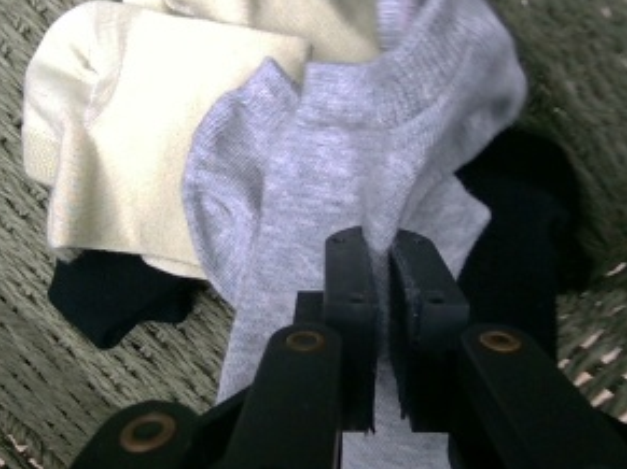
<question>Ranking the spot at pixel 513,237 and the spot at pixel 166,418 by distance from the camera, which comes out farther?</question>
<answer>spot at pixel 513,237</answer>
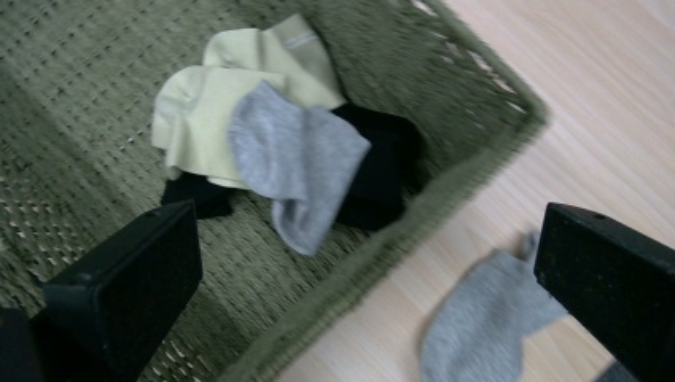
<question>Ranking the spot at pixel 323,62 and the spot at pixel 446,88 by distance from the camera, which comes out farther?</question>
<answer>spot at pixel 323,62</answer>
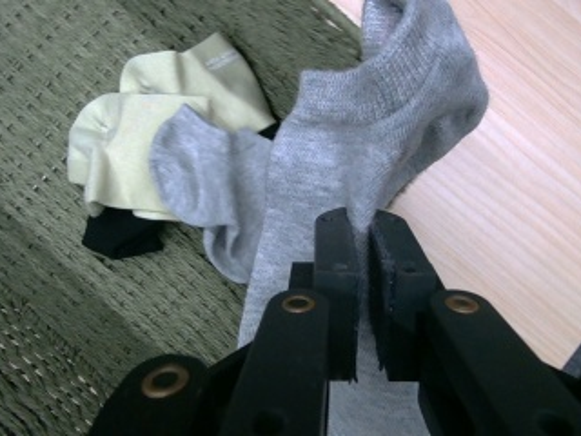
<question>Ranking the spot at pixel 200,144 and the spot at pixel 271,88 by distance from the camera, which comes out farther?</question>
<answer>spot at pixel 271,88</answer>
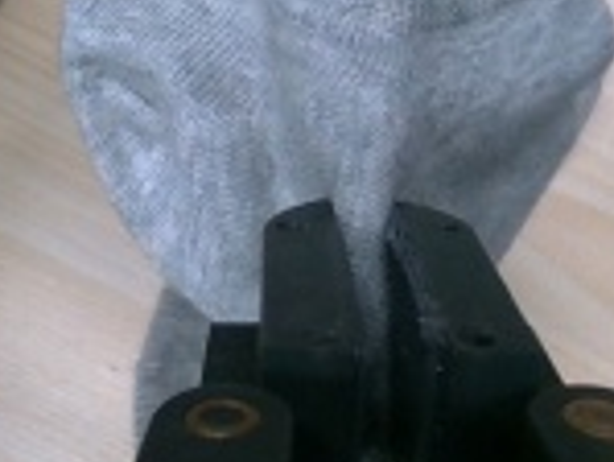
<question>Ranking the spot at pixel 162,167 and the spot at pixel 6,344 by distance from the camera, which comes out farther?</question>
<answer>spot at pixel 6,344</answer>
